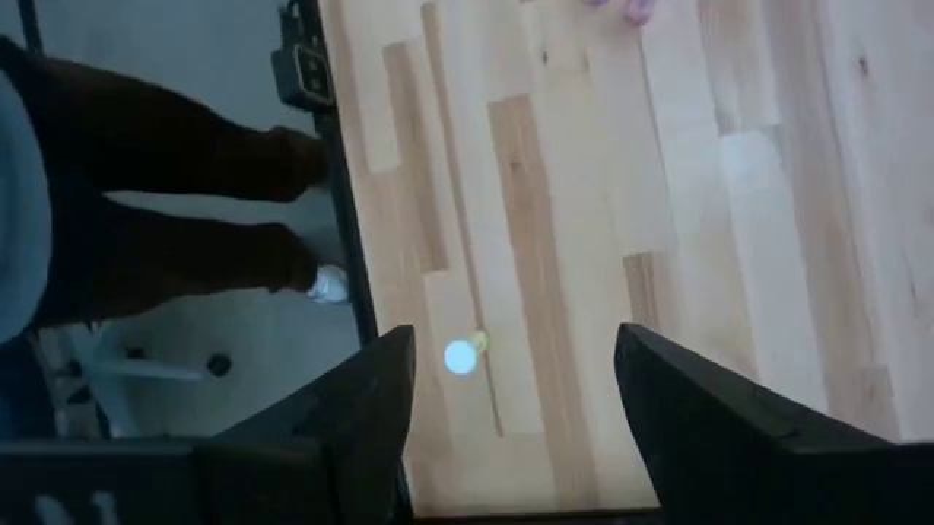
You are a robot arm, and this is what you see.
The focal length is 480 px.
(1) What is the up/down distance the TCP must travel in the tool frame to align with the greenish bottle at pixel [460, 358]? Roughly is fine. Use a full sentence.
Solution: Looking through the wrist camera, the vertical separation between the gripper's forward line and the greenish bottle at pixel [460, 358] is 143 millimetres down.
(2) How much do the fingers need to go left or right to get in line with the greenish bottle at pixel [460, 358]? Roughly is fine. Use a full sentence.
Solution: In the left-right direction, the greenish bottle at pixel [460, 358] is displaced from the claw by 20 millimetres left.
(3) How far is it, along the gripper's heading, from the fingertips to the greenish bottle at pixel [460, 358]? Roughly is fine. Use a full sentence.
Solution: The greenish bottle at pixel [460, 358] lies ahead of the gripper tips, along the gripper axis, by 223 millimetres.
